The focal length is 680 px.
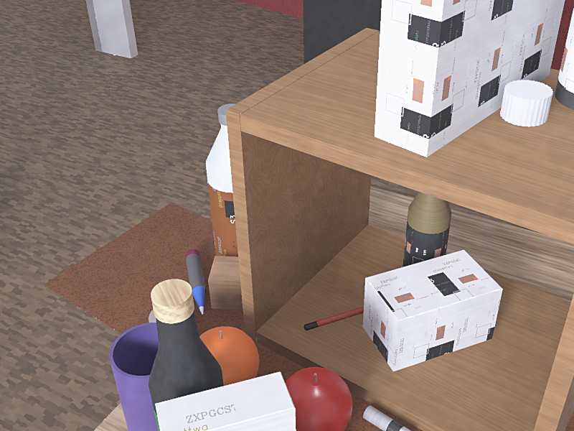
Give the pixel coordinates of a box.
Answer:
[430, 309]

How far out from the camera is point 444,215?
29.55 inches

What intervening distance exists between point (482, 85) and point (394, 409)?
32.8cm

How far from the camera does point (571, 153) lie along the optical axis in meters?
0.533

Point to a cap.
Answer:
(526, 103)

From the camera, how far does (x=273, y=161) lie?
26.50 inches

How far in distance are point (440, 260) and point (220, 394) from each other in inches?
13.06

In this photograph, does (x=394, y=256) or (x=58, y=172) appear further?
(x=58, y=172)

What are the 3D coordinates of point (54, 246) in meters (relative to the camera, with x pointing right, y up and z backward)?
(-0.826, -0.108, -2.394)

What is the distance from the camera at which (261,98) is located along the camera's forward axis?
0.627 metres

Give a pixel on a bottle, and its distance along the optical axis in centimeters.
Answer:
[179, 347], 50.9 centimeters

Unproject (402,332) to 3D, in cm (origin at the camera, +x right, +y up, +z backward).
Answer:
(11.6, -11.7, -67.5)

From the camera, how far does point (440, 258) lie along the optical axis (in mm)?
739

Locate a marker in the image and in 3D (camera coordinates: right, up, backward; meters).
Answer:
(196, 277), at (-0.112, -0.077, -0.834)

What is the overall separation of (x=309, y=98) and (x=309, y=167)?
123mm

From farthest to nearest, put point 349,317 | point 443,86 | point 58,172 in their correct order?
point 58,172 → point 349,317 → point 443,86

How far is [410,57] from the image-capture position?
0.501m

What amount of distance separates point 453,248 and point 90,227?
6.039 ft

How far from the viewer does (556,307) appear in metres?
0.779

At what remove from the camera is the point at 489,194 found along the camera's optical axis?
0.489m

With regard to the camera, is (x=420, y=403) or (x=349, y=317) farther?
(x=349, y=317)
